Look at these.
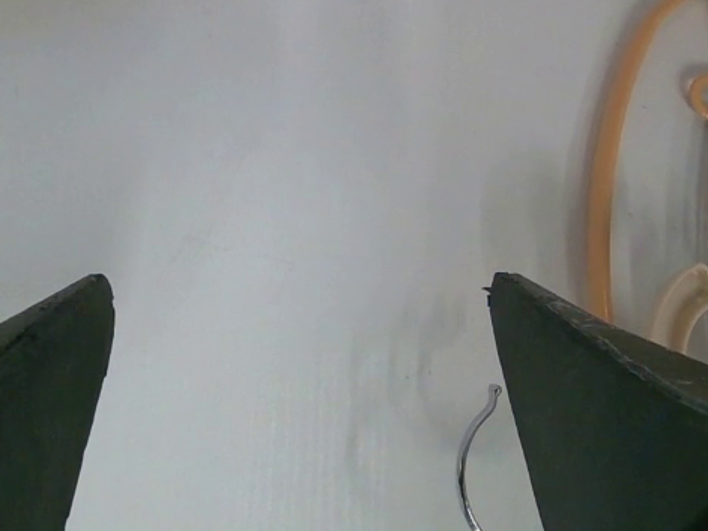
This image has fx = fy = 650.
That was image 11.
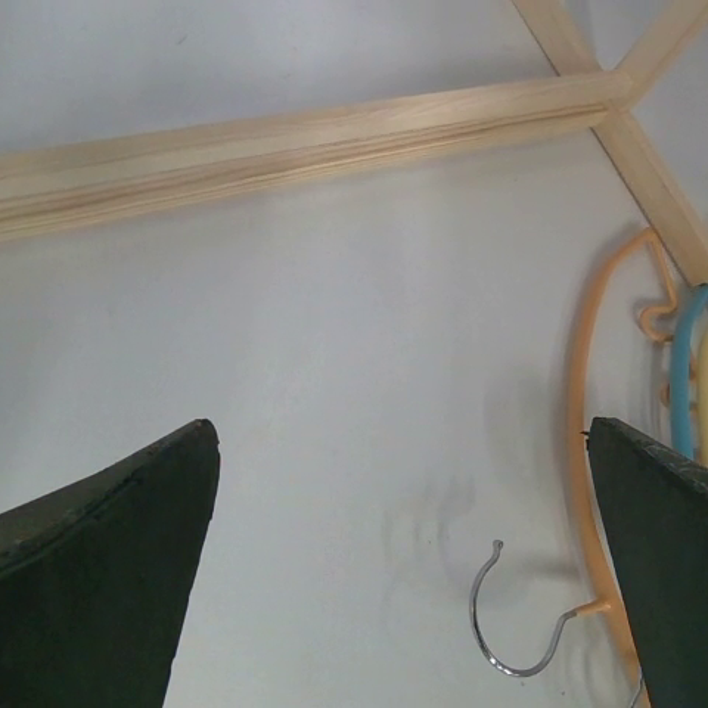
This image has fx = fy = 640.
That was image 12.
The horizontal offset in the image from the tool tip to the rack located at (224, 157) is 8.5 cm left.
